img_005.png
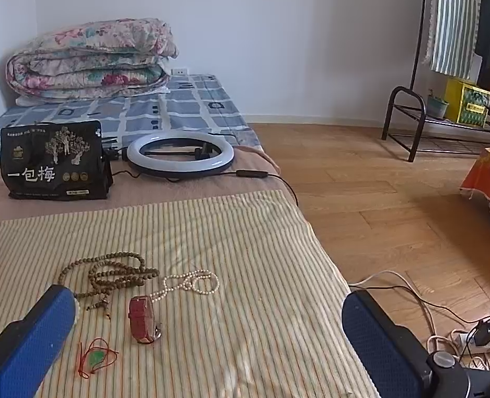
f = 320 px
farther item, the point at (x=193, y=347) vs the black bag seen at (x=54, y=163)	The black bag seen at (x=54, y=163)
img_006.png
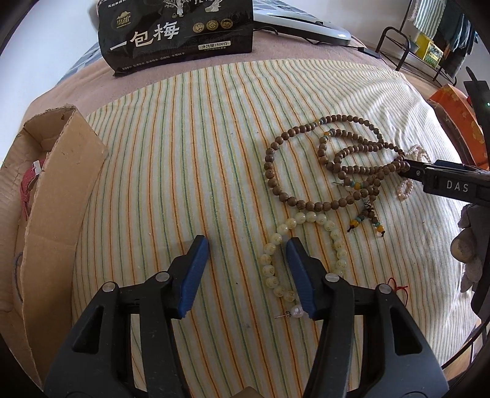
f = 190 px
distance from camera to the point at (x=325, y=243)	117 mm
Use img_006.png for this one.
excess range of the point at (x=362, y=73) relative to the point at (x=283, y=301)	114 mm
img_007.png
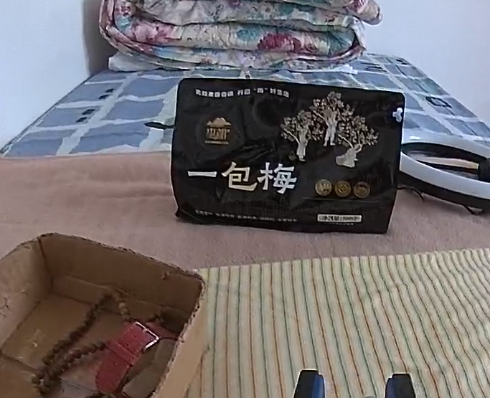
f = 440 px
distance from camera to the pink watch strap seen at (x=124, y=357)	240 mm
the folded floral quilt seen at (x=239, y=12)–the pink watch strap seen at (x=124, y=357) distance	1048 mm
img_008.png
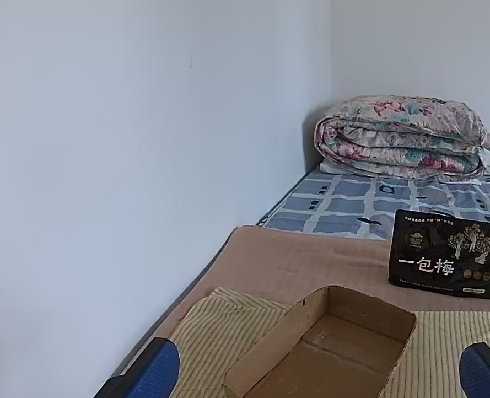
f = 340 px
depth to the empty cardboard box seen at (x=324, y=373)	424 mm
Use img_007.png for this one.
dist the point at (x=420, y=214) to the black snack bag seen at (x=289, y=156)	180 mm
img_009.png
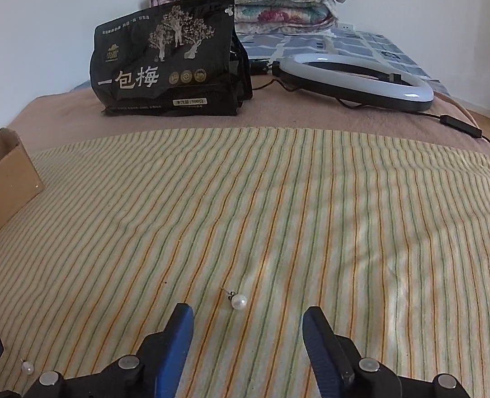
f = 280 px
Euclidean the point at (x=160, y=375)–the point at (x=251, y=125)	276 mm
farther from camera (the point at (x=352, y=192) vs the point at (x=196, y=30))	The point at (x=196, y=30)
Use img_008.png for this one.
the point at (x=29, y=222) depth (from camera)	364 mm
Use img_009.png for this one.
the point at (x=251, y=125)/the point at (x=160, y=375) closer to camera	The point at (x=160, y=375)
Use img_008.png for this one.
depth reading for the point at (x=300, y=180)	1387 mm
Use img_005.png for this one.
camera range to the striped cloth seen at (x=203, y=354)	342 mm
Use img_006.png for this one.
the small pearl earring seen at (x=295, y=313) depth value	97 mm
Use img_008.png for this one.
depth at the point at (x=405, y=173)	1266 mm
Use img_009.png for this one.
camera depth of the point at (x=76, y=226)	200 mm
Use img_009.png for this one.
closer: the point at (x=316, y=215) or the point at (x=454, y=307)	The point at (x=454, y=307)
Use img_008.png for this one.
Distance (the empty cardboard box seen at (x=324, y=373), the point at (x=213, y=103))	581 mm
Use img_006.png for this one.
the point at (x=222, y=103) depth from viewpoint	167 mm
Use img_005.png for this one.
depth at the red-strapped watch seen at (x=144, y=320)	323 mm
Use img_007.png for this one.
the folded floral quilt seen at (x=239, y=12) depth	1110 mm
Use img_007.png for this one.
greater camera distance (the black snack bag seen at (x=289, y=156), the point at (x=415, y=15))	The point at (x=415, y=15)
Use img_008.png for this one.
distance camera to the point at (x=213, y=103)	736 mm
